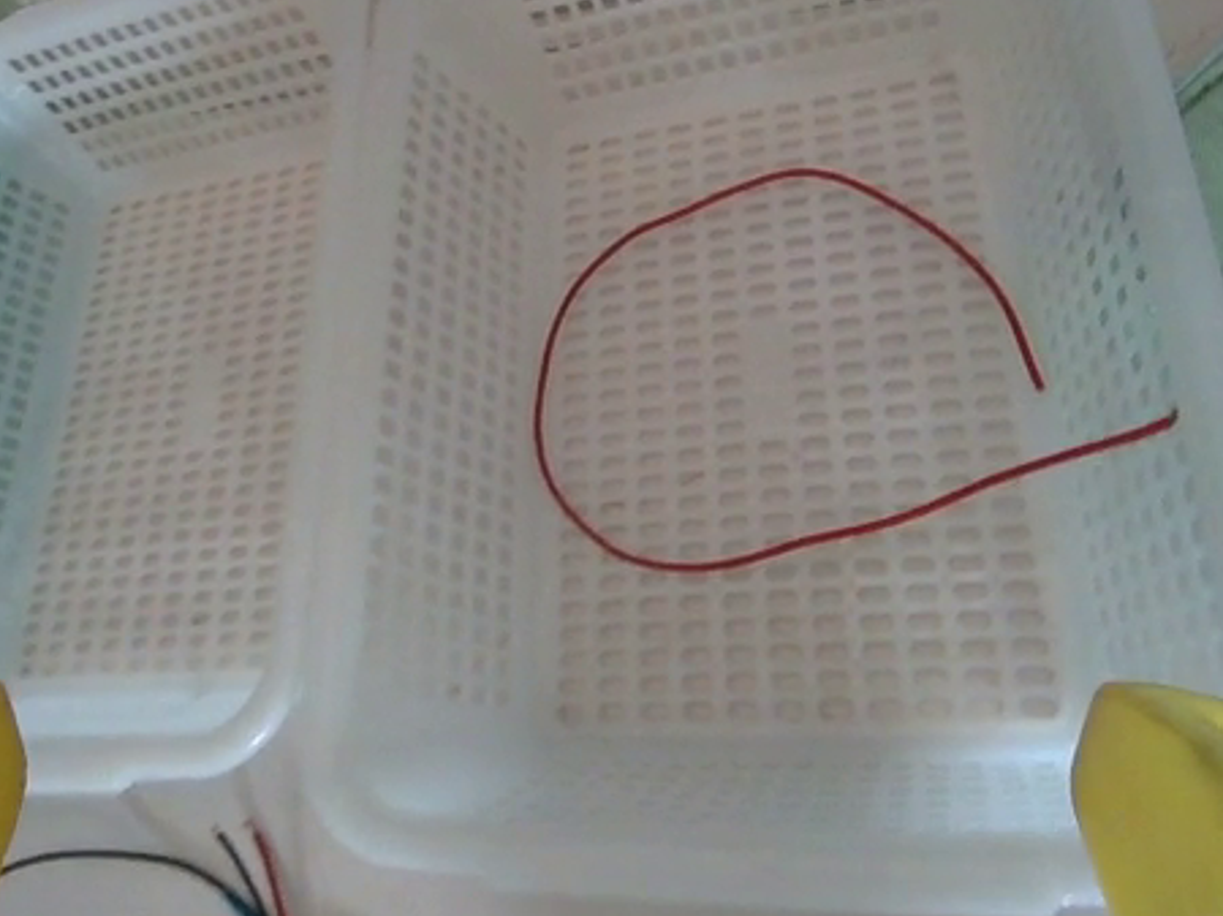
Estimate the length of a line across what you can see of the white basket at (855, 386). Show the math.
Physical size ~ 26.2 cm
Edge pixels: (340, 513), (1221, 296)
Apparent size = sqrt((1221 - 340)**2 + (513 - 296)**2) = 907 px
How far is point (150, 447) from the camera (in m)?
0.516
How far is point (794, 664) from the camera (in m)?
0.371
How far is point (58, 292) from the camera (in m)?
0.567
